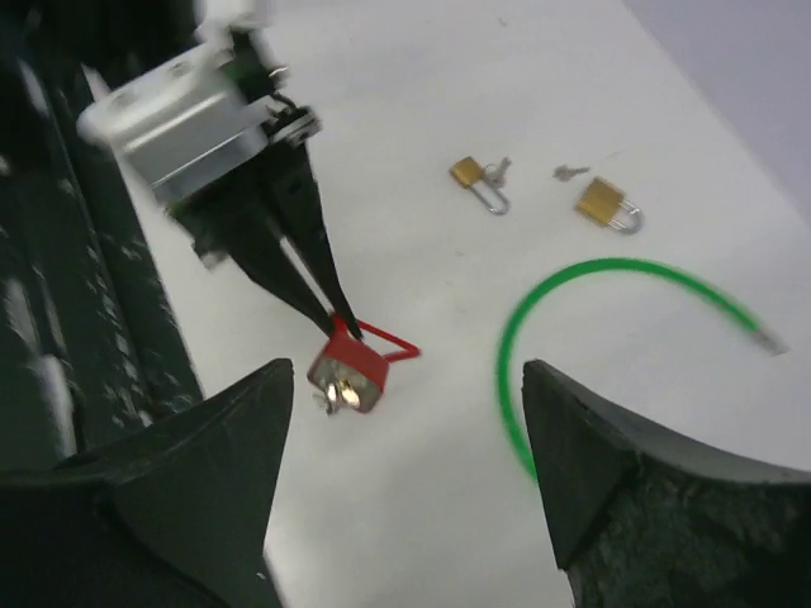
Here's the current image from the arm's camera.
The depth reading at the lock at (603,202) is 0.531 metres.
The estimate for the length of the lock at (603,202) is 0.073 metres.
